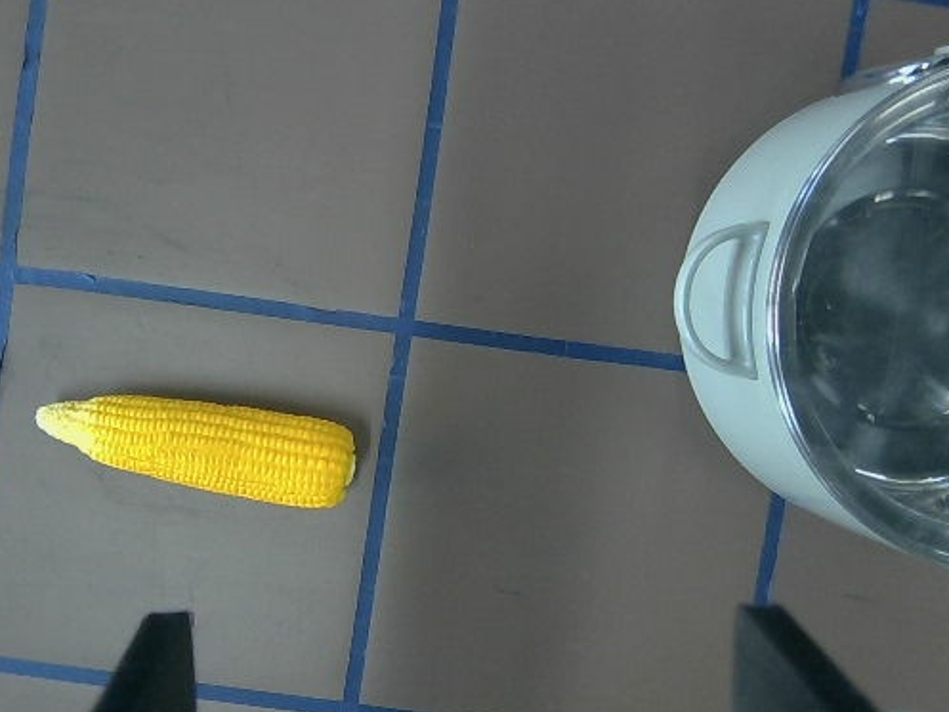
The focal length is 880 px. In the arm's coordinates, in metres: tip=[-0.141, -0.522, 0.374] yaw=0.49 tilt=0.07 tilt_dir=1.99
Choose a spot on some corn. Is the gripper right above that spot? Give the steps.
Corn: pixel (253, 453)
Spot straight below the gripper: (405, 386)
Error right in the image ≈ -0.086 m
Error up in the image ≈ -0.031 m
Image right, in the arm's axes = (cos(yaw), sin(yaw)) = (cos(0.49), sin(0.49)) = (0.882, 0.471)
Image up, in the arm's axes = (-sin(yaw), cos(yaw)) = (-0.471, 0.882)
Move = error right · image right + error up · image up = -0.086 · (0.882, 0.471) + (-0.031) · (-0.471, 0.882) = (-0.061, -0.068) m
Goal = tip + move = (-0.141, -0.522) + (-0.061, -0.068) = (-0.202, -0.590) m
Distance to move = √((-0.061)² + (-0.068)²) = 0.091 m
Lined up (within 0.02 m)? 0.091 ≥ 0.02, so no
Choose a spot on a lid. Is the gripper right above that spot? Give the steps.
Lid: pixel (881, 323)
Spot straight below the gripper: (405, 386)
Error right in the image ≈ 0.269 m
Error up in the image ≈ 0.038 m
Image right, in the arm's axes = (cos(yaw), sin(yaw)) = (cos(0.49), sin(0.49)) = (0.882, 0.471)
Image up, in the arm's axes = (-sin(yaw), cos(yaw)) = (-0.471, 0.882)
Move = error right · image right + error up · image up = 0.269 · (0.882, 0.471) + 0.038 · (-0.471, 0.882) = (0.219, 0.160) m
Goal = tip + move = (-0.141, -0.522) + (0.219, 0.160) = (0.078, -0.362) m
Distance to move = √(0.219² + 0.160²) = 0.271 m
Lined up (within 0.02 m)? 0.271 ≥ 0.02, so no
